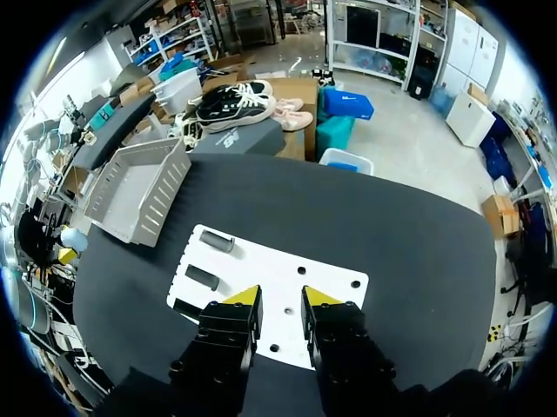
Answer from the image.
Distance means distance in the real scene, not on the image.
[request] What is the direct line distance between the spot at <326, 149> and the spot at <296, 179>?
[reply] 34.9 inches
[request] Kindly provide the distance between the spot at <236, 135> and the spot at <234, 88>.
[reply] 8.2 inches
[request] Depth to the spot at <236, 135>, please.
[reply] 23.5 inches
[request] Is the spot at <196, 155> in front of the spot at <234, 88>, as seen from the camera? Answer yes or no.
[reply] Yes
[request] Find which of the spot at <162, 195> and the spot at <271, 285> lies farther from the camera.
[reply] The spot at <162, 195>
